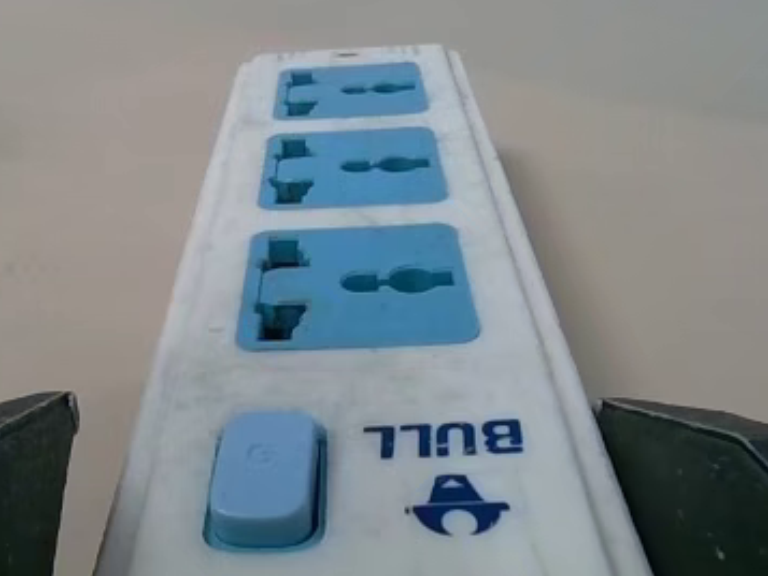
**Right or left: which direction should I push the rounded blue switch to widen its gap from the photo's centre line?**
left

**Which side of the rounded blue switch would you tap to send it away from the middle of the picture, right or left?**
right

